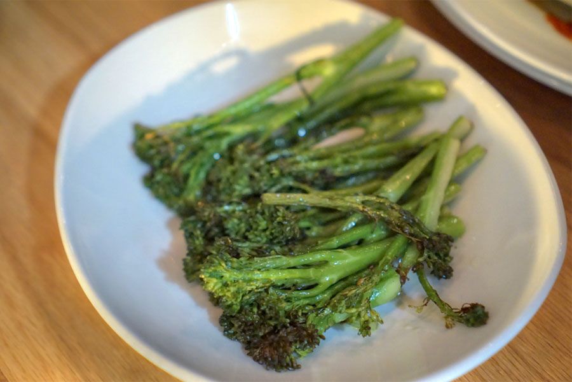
- camera-to-broccolini stem at pixel (370, 210) distance: 0.274 m
